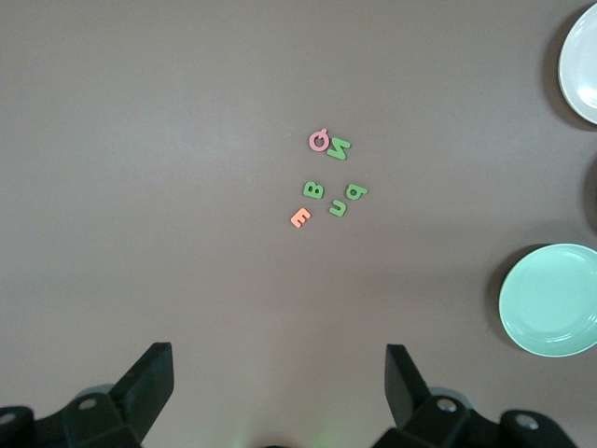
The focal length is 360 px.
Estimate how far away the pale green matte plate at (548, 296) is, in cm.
61.9
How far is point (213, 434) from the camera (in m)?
0.695
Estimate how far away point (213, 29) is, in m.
0.593
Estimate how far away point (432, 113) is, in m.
0.595
